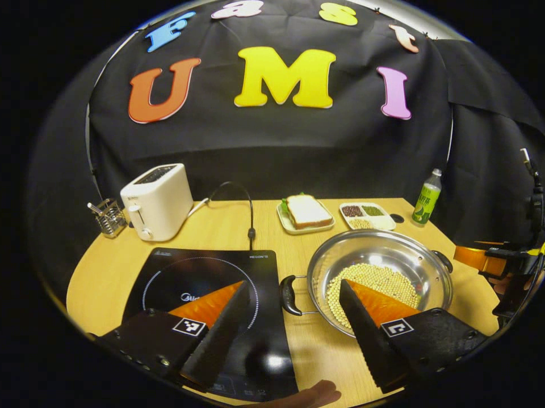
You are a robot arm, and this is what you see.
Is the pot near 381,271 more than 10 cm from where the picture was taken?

yes

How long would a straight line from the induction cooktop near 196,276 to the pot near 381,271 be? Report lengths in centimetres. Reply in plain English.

distance from the induction cooktop near 196,276 to the pot near 381,271 is roughly 32.0 cm

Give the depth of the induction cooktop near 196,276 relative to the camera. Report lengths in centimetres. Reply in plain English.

The induction cooktop near 196,276 has a depth from the camera of 25.2 cm.

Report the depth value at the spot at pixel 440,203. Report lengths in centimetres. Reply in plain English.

The spot at pixel 440,203 appears at a camera distance of 64.6 cm.

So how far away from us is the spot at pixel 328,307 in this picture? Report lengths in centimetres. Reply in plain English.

The z-distance from the camera to the spot at pixel 328,307 is 21.6 cm.

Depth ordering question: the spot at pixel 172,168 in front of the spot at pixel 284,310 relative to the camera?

no

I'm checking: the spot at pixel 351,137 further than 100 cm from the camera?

no

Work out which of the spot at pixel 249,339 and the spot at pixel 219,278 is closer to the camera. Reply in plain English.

In this photo, of the spot at pixel 249,339 and the spot at pixel 219,278, the one closer to the camera is the spot at pixel 249,339.

